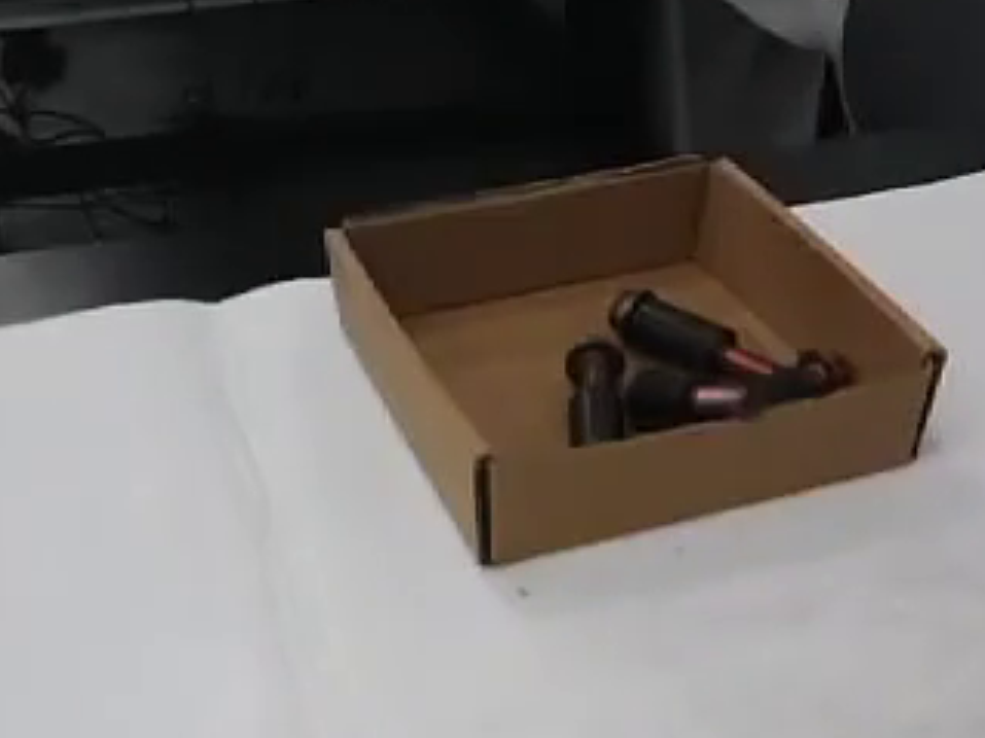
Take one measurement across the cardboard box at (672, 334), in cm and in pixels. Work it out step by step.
Real size ≈ 16.3 cm
Opposite edges: (386, 401), (879, 287)
Size in pixels = √((879 − 386)² + (401 − 287)²) = 506 px
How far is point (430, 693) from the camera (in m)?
0.40
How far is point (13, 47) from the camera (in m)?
2.63
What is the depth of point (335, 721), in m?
0.40
